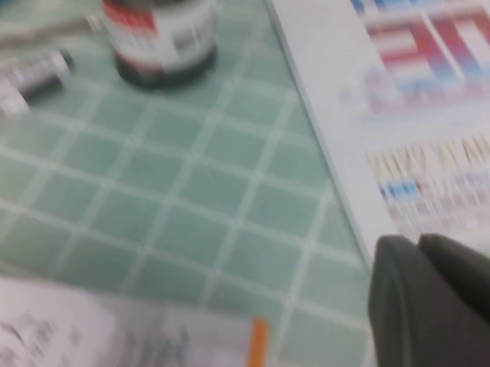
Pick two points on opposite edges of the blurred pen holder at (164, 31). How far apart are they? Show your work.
True span ~ 7.6 cm
Edges: (105, 20), (213, 20)
Apparent span = 213 - 105 = 108 px
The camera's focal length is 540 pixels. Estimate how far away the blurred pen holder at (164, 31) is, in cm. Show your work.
Distance = focal length * true span / apparent span = 540 * 7.6 / 108 = 38.0 cm
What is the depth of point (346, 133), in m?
0.36
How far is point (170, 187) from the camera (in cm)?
36.5
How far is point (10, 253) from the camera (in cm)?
34.3
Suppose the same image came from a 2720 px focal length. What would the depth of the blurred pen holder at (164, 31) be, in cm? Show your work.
Distance = focal length * true span / apparent span = 2720 * 7.6 / 108 = 191.4 cm
